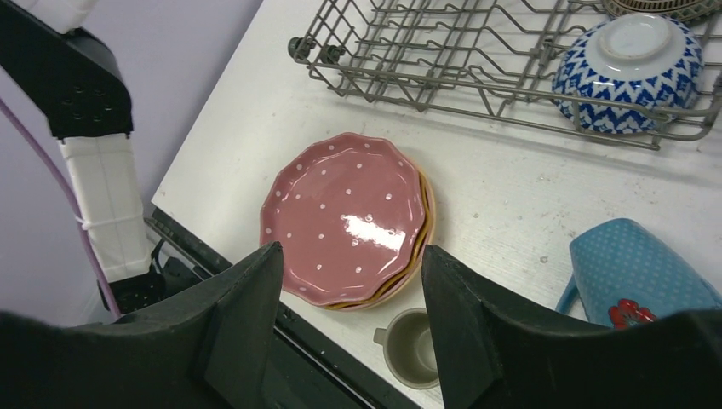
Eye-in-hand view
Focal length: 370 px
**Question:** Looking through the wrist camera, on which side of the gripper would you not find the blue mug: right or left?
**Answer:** Left

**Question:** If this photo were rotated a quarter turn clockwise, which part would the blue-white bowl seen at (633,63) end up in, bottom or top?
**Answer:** Bottom

